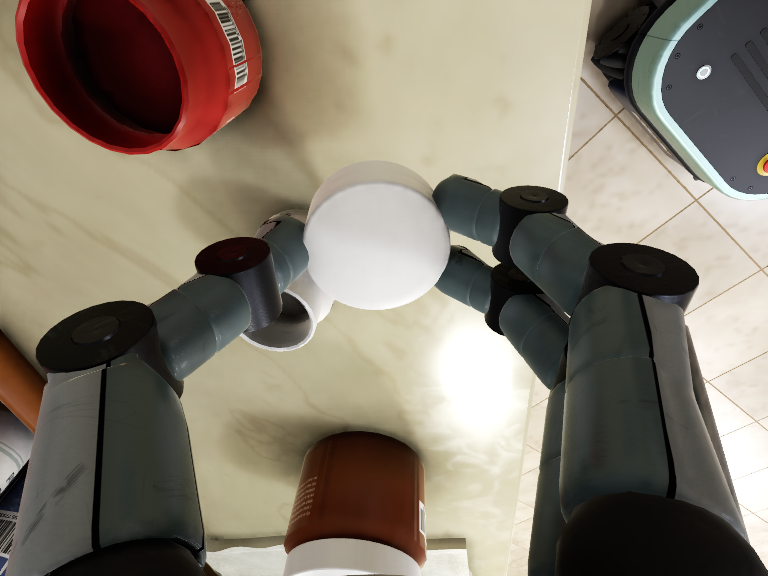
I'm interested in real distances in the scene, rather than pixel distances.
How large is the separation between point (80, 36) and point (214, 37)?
4.9 centimetres

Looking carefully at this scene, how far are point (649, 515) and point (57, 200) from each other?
26.9 cm

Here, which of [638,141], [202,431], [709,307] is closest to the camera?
[202,431]

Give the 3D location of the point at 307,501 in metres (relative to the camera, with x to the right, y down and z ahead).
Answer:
(-0.052, 0.146, 0.283)

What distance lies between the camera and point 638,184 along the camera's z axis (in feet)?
3.437

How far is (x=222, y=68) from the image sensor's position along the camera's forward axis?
0.134m

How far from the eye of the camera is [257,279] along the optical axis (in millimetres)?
100

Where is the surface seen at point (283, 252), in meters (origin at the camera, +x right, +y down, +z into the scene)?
(-0.027, -0.010, 0.111)

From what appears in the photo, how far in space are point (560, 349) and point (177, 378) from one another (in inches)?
3.32

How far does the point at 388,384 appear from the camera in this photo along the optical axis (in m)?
0.282

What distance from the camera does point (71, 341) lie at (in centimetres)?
7.7

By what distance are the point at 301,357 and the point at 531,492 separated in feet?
6.749

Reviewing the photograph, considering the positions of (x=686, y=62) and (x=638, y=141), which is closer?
(x=686, y=62)

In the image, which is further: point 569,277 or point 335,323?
point 335,323

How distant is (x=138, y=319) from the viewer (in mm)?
82

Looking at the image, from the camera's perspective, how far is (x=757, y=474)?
5.745 feet

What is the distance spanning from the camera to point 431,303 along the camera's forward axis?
0.780 ft

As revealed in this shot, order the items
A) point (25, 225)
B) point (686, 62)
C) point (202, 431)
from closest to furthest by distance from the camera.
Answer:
1. point (25, 225)
2. point (202, 431)
3. point (686, 62)

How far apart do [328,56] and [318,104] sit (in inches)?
0.75

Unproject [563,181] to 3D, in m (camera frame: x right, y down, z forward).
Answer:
(0.083, -0.049, 0.191)

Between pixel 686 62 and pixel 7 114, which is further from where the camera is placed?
pixel 686 62

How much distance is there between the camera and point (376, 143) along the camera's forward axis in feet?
0.609

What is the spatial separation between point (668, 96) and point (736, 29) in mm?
116
